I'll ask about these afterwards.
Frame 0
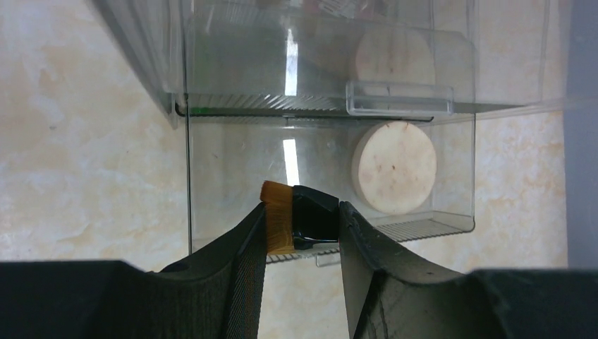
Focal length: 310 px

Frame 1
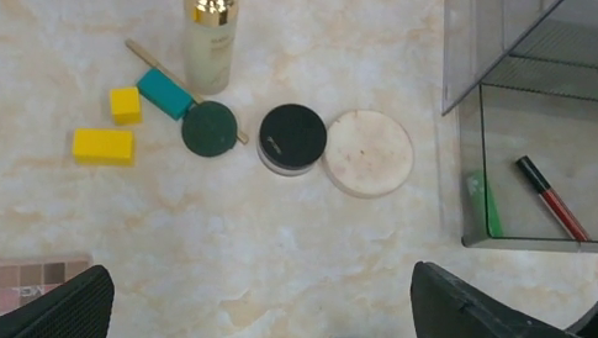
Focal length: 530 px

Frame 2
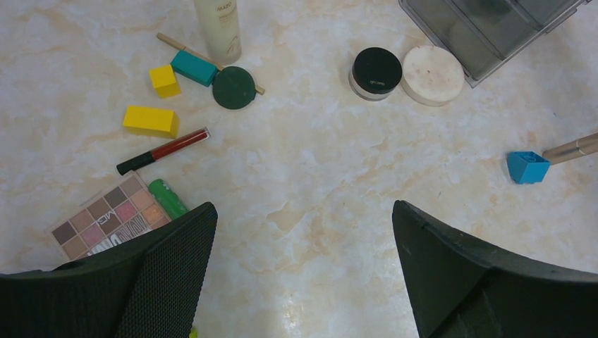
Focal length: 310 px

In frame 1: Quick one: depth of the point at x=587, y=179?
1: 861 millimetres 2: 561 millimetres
2
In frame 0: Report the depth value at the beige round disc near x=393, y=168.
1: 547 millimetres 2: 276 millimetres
2
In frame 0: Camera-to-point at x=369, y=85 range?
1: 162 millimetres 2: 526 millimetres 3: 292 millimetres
1
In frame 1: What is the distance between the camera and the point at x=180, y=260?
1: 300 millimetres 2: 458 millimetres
2
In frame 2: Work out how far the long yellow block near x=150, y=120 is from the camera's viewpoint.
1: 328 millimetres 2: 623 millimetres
1
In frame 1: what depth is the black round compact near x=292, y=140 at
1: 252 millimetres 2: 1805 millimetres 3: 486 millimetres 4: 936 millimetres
3
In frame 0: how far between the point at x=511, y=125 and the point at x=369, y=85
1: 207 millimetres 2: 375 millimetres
2
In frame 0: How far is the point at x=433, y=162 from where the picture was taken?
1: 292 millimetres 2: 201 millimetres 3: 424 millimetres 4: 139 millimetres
1
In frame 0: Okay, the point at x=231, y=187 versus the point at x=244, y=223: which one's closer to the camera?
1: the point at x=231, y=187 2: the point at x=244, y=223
2
